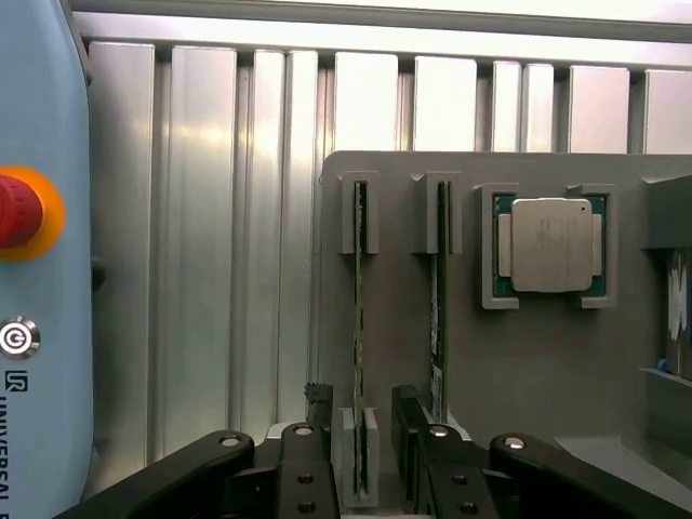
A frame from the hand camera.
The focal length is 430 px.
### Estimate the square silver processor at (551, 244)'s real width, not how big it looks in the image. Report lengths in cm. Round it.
4

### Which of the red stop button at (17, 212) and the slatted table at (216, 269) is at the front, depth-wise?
red stop button

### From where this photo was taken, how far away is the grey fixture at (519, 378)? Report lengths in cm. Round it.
21

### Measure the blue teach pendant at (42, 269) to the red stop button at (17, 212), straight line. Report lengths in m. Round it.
0.03

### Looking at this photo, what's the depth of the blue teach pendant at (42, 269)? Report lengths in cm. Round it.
17

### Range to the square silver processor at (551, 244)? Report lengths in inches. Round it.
8

